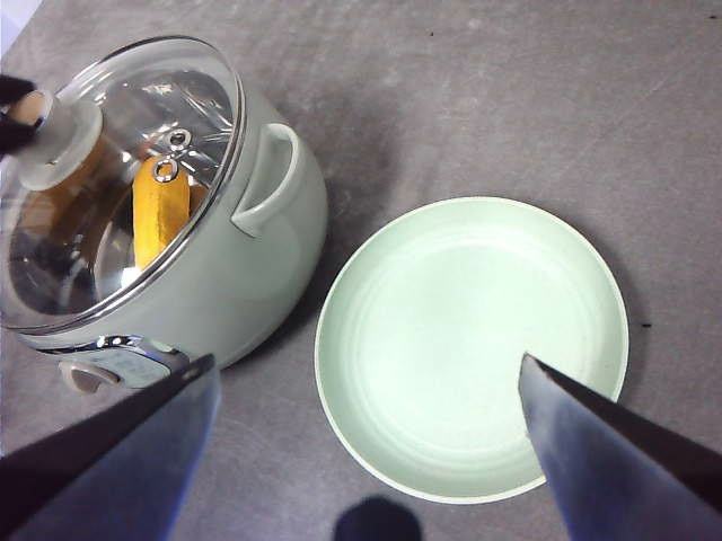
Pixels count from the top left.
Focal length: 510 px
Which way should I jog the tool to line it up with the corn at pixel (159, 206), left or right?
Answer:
Left, as far as I can tell.
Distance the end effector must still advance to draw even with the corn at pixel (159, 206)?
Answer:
Close to 10.0 inches.
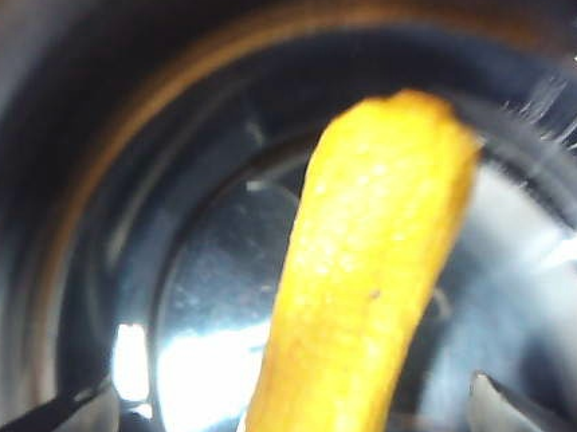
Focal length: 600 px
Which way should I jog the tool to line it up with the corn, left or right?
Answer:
Right, as far as I can tell.
